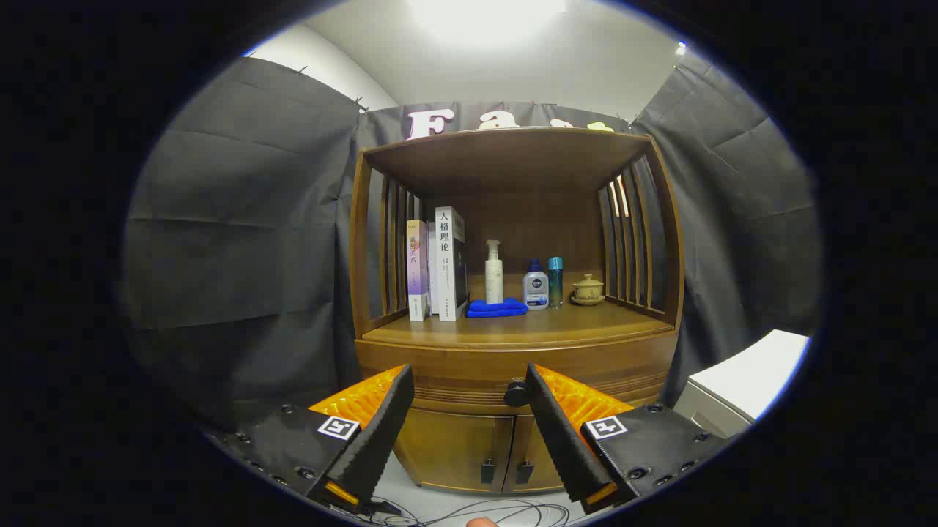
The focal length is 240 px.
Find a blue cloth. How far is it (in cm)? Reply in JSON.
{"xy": [480, 309], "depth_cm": 50.5}
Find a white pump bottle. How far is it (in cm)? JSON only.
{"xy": [493, 264], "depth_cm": 57.1}
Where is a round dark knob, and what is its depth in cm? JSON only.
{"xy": [516, 394], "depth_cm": 28.0}
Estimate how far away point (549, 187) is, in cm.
60.2
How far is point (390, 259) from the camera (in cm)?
50.3
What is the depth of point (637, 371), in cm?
27.9
